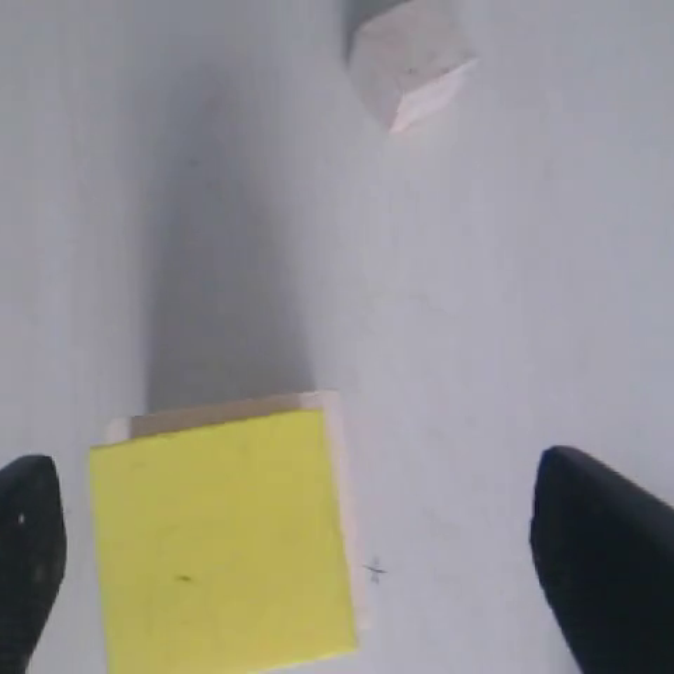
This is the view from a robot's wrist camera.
- Estimate how far the grained pale cube @ 412,56 sits to the left or right of the gripper tips.
- Right by 2.2 inches
- Should the arm shift up or down, in the image from its camera, to be aimed at the grained pale cube @ 412,56?
- Up
- What forward advance puts the fingertips level with the grained pale cube @ 412,56?
- 9.1 inches
